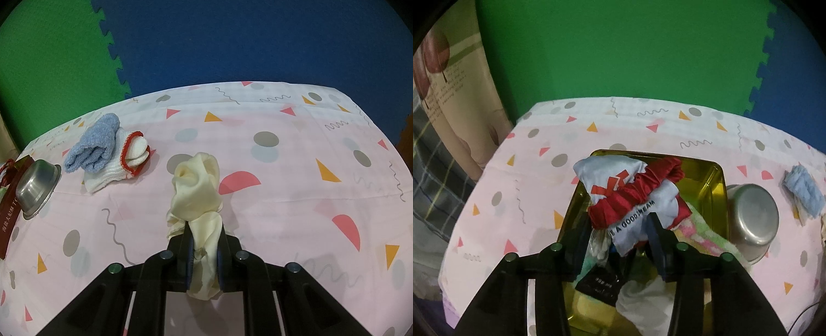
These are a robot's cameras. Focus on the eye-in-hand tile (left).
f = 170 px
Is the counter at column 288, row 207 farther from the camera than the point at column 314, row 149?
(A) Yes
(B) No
B
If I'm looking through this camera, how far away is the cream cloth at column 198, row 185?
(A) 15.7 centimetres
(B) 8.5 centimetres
B
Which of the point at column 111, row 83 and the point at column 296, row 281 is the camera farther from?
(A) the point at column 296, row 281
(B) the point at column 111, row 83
B
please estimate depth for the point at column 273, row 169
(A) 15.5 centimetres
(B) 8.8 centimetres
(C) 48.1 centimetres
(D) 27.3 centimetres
A
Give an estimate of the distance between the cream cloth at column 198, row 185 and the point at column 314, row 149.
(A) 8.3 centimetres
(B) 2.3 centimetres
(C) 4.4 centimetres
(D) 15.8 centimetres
D
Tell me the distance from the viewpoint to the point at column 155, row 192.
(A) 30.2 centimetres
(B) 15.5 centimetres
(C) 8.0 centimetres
B
